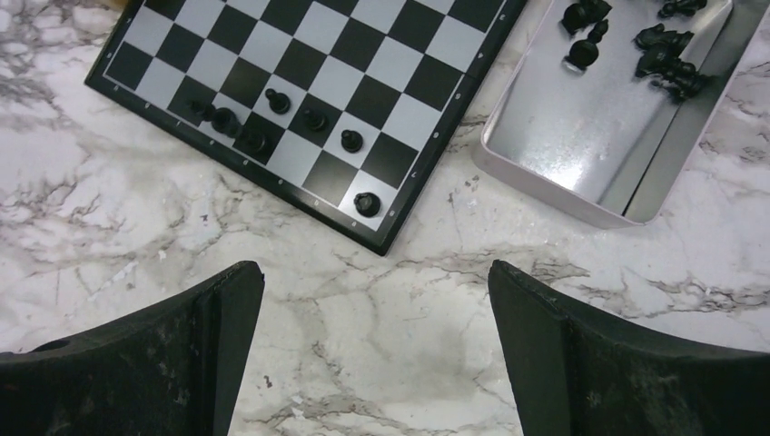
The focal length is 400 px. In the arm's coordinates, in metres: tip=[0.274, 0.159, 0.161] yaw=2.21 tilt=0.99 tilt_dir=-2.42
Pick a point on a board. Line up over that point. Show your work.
Board: at (378, 63)
Going straight down, the gripper lands at: (406, 268)
Gap right in the picture ≈ -0.017 m
Gap up in the picture ≈ 0.148 m
Picture right, in the arm's axes = (cos(yaw), sin(yaw)) = (cos(2.21), sin(2.21)) = (-0.597, 0.803)
Picture up, in the arm's axes = (-sin(yaw), cos(yaw)) = (-0.803, -0.597)
Move = gap right × picture right + gap up × picture up = -0.017 × (-0.597, 0.803) + 0.148 × (-0.803, -0.597) = (-0.109, -0.102) m
New position = tip + move = (0.274, 0.159) + (-0.109, -0.102) = (0.165, 0.057) m
Distance to move = √((-0.109)² + (-0.102)²) = 0.149 m
Lined up before moving (within 0.02 m)? 0.149 ≥ 0.02, so no
